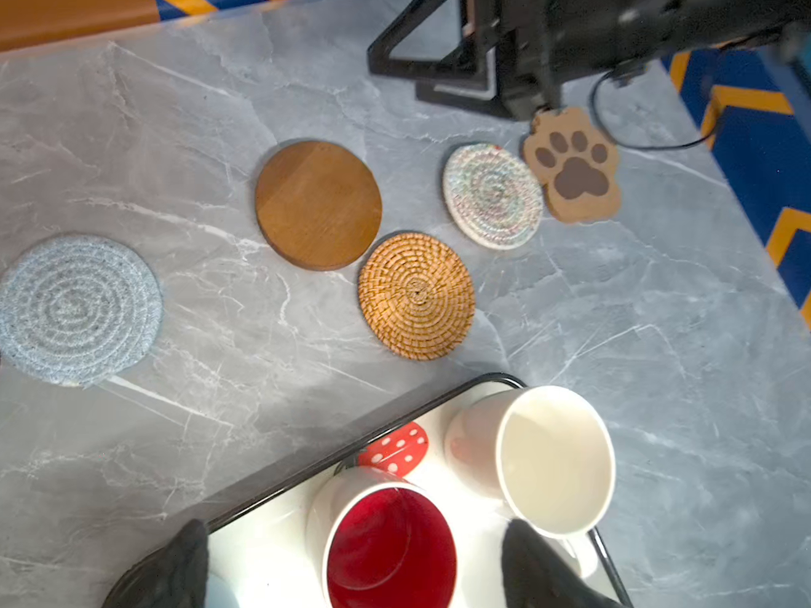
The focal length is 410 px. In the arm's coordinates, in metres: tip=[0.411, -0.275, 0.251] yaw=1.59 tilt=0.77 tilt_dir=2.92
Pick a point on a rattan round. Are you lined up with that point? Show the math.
Rattan round: at (415, 296)
Going straight down, the gripper lands at: (282, 469)
Error right in the picture ≈ 0.108 m
Error up in the picture ≈ 0.132 m
Picture right, in the arm's axes = (cos(yaw), sin(yaw)) = (cos(1.59), sin(1.59)) = (-0.019, 1.000)
Picture up, in the arm's axes = (-sin(yaw), cos(yaw)) = (-1.000, -0.019)
Move = error right * picture right + error up * picture up = 0.108 * (-0.019, 1.000) + 0.132 * (-1.000, -0.019) = (-0.134, 0.105) m
New position = tip + move = (0.411, -0.275) + (-0.134, 0.105) = (0.277, -0.170) m
Distance to move = sqrt((-0.134)^2 + 0.105^2) = 0.170 m
Lined up (within 0.02 m)? 0.170 >= 0.02, so no
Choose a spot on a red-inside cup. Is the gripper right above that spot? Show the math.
Red-inside cup: at (388, 578)
Going straight down, the gripper lands at: (282, 469)
Error right in the picture ≈ 0.078 m
Error up in the picture ≈ -0.071 m
Picture right, in the arm's axes = (cos(yaw), sin(yaw)) = (cos(1.59), sin(1.59)) = (-0.019, 1.000)
Picture up, in the arm's axes = (-sin(yaw), cos(yaw)) = (-1.000, -0.019)
Move = error right * picture right + error up * picture up = 0.078 * (-0.019, 1.000) + (-0.071) * (-1.000, -0.019) = (0.070, 0.079) m
New position = tip + move = (0.411, -0.275) + (0.070, 0.079) = (0.481, -0.196) m
Distance to move = sqrt(0.070^2 + 0.079^2) = 0.106 m
Lined up (within 0.02 m)? 0.106 >= 0.02, so no
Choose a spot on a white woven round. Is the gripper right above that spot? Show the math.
White woven round: at (491, 195)
Going straight down, the gripper lands at: (282, 469)
Error right in the picture ≈ 0.187 m
Error up in the picture ≈ 0.231 m
Picture right, in the arm's axes = (cos(yaw), sin(yaw)) = (cos(1.59), sin(1.59)) = (-0.019, 1.000)
Picture up, in the arm's axes = (-sin(yaw), cos(yaw)) = (-1.000, -0.019)
Move = error right * picture right + error up * picture up = 0.187 * (-0.019, 1.000) + 0.231 * (-1.000, -0.019) = (-0.235, 0.183) m
New position = tip + move = (0.411, -0.275) + (-0.235, 0.183) = (0.176, -0.092) m
Distance to move = sqrt((-0.235)^2 + 0.183^2) = 0.298 m
Lined up (within 0.02 m)? 0.298 >= 0.02, so no
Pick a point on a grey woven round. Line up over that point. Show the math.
Grey woven round: at (77, 308)
Going straight down, the gripper lands at: (282, 469)
Error right in the picture ≈ -0.152 m
Error up in the picture ≈ 0.105 m
Picture right, in the arm's axes = (cos(yaw), sin(yaw)) = (cos(1.59), sin(1.59)) = (-0.019, 1.000)
Picture up, in the arm's axes = (-sin(yaw), cos(yaw)) = (-1.000, -0.019)
Move = error right * picture right + error up * picture up = -0.152 * (-0.019, 1.000) + 0.105 * (-1.000, -0.019) = (-0.102, -0.154) m
New position = tip + move = (0.411, -0.275) + (-0.102, -0.154) = (0.309, -0.429) m
Distance to move = sqrt((-0.102)^2 + (-0.154)^2) = 0.185 m
Lined up before the move (within 0.02 m)? 0.185 >= 0.02, so no
